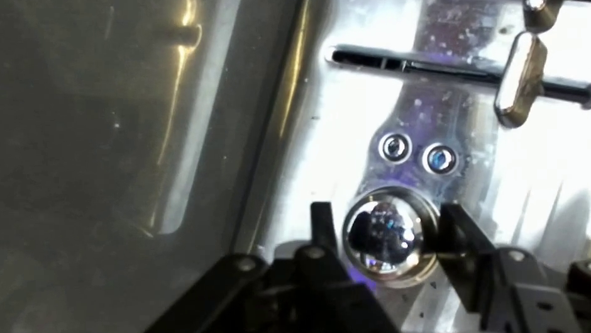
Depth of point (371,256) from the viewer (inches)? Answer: approximately 7 in
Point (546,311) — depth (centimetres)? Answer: approximately 9 cm
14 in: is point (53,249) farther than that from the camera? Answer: no
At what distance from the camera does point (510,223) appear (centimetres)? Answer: approximately 17 cm
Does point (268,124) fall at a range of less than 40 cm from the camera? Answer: yes
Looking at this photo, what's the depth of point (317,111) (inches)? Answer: approximately 8 in
